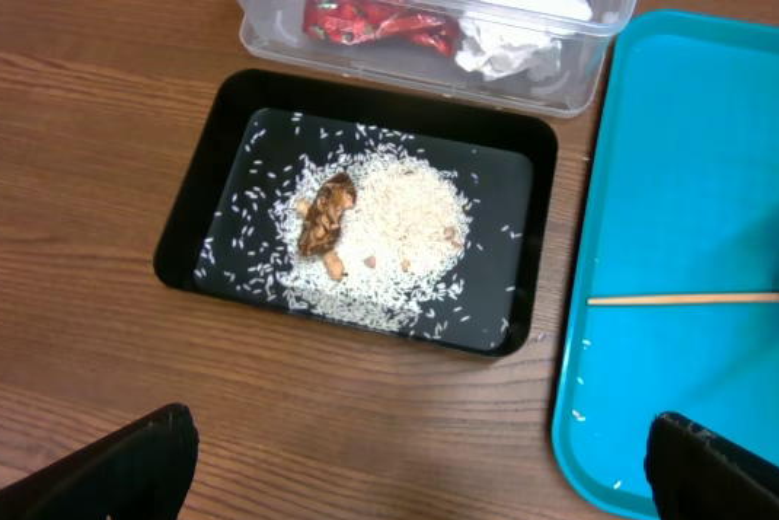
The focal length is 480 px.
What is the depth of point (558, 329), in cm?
35.1
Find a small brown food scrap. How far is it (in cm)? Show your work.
Location: (337, 197)
Edges: (309, 255), (345, 174)
Apparent size = sqrt((345 - 309)**2 + (255 - 174)**2) = 89 px
Real size ~ 7.0 cm
Depth = focal length * real size / apparent size = 480 * 7.0 / 89 = 37.8 cm
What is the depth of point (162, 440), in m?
0.083
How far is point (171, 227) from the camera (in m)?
0.347
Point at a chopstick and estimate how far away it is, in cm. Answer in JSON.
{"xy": [692, 297], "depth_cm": 35.3}
